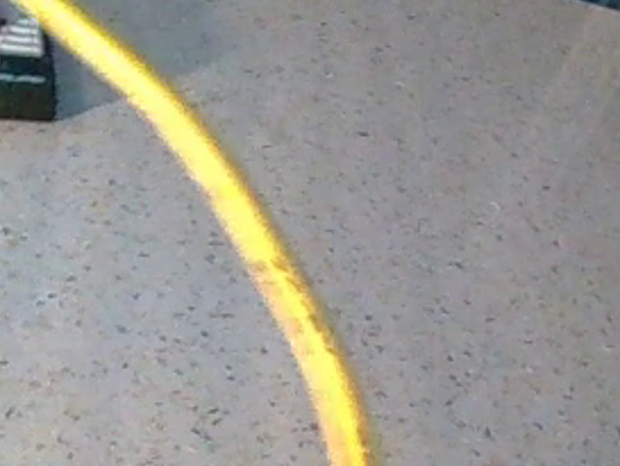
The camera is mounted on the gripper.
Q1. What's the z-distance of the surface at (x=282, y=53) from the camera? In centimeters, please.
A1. Maybe 50.9cm.

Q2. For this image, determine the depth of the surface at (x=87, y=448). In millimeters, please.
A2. 308mm, roughly.

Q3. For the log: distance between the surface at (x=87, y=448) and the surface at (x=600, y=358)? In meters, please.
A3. About 0.231m.

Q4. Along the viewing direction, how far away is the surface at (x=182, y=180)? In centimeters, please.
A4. Roughly 41.6cm.

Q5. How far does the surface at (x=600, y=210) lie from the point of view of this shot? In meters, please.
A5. Close to 0.485m.

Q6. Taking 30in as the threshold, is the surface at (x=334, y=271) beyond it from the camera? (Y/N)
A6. N

